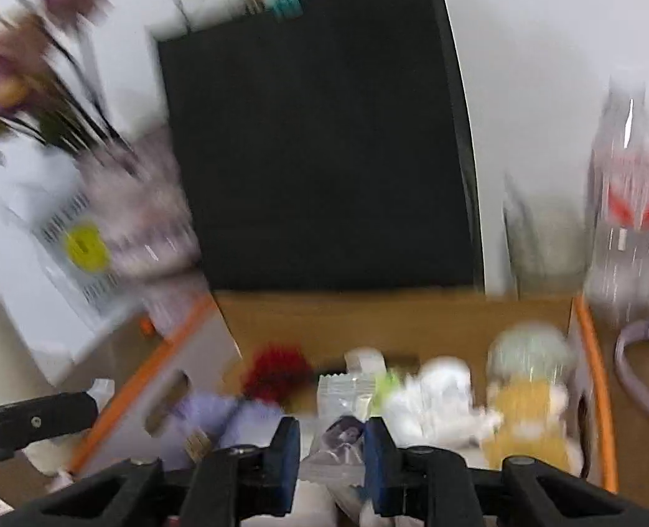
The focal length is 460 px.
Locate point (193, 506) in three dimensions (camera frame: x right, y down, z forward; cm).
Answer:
(-2.2, 4.0, 6.7)

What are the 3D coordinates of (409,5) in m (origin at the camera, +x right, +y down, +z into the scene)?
(0.055, -0.175, 0.274)

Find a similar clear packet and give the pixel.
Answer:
(340, 394)

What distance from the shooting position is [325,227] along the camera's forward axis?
1.259 ft

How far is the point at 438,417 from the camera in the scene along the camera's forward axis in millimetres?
258

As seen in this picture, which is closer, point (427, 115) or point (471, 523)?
point (471, 523)

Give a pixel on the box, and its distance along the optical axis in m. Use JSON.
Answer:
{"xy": [392, 307], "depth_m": 0.376}

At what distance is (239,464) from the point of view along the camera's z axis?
89mm

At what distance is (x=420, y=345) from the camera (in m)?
0.383

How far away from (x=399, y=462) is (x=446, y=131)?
0.257 m

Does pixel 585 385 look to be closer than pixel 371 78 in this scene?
Yes

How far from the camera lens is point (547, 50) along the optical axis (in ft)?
1.131

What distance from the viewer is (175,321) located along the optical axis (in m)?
0.515

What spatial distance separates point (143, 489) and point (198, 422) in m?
0.311

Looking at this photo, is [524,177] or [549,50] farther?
[524,177]

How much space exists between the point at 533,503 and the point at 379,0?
0.311 m

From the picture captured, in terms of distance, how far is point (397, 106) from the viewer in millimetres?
314

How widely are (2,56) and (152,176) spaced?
0.647 feet

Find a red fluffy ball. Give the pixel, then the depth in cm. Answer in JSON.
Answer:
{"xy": [275, 369], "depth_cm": 38.4}

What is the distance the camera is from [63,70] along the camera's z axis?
367 millimetres
